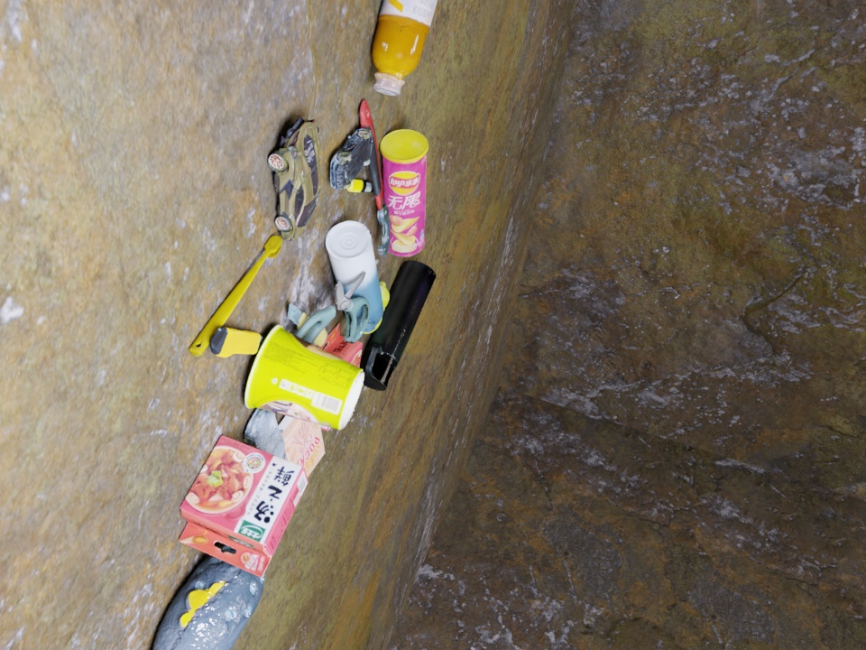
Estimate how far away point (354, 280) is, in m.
1.18
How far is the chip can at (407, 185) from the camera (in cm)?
130.1
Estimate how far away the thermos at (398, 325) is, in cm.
149.0
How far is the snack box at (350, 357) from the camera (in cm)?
127.6
